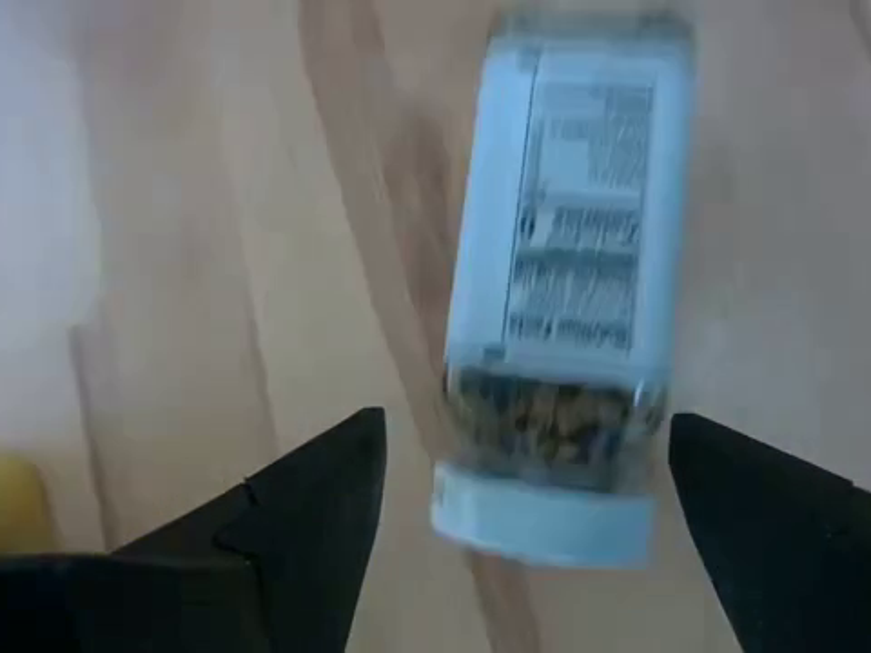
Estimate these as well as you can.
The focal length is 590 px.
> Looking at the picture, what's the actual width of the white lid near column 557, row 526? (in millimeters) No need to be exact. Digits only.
13
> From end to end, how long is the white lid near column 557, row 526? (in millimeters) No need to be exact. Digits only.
40
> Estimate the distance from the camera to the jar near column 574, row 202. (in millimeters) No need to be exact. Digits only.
108
